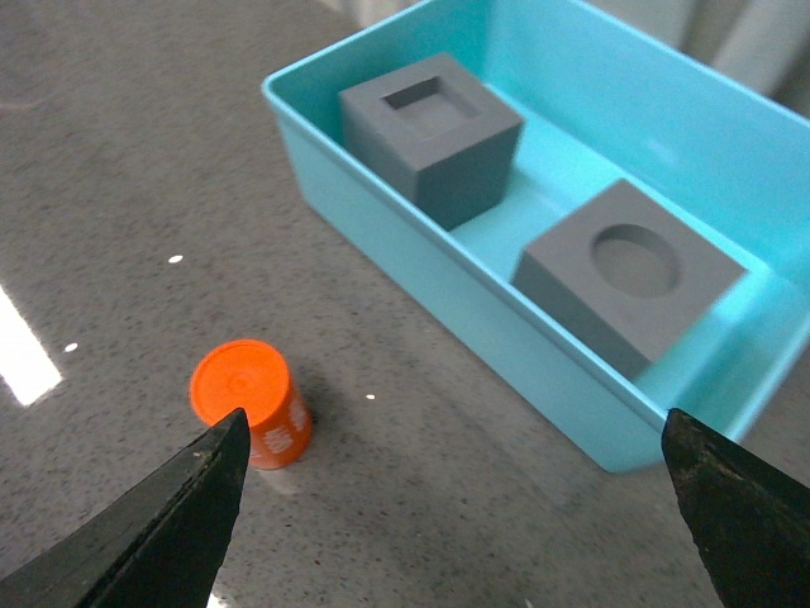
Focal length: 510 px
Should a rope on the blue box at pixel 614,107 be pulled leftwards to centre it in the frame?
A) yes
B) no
A) yes
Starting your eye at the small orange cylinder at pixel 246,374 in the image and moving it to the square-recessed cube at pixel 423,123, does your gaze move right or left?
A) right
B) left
A) right
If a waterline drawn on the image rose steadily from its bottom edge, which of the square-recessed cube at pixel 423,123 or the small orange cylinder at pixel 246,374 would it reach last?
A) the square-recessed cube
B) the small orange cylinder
A) the square-recessed cube
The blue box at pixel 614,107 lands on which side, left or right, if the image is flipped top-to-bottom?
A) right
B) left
A) right
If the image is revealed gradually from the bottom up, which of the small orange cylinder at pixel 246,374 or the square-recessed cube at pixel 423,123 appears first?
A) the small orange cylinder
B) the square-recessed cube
A) the small orange cylinder
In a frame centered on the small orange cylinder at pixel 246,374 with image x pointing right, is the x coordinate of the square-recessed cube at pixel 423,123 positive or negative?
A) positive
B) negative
A) positive
